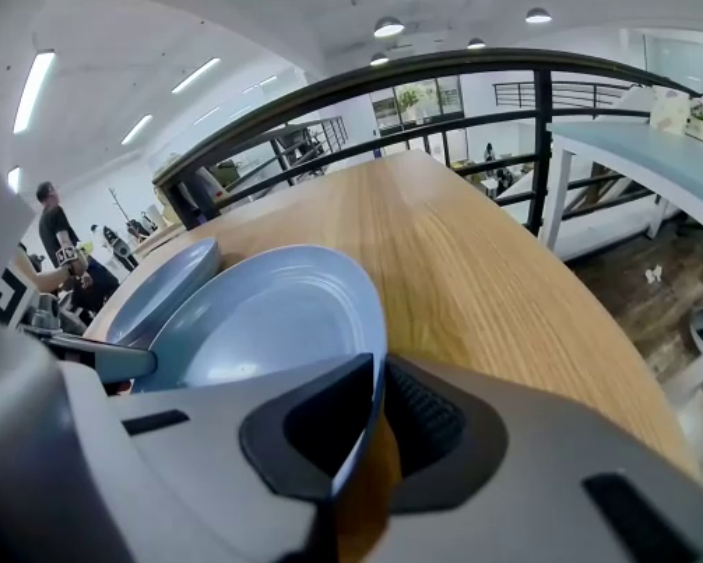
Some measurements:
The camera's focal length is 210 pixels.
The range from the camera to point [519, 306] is 11 centimetres.
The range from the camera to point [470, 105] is 417 centimetres.
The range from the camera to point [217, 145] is 58 centimetres.
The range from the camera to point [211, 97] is 323 centimetres.
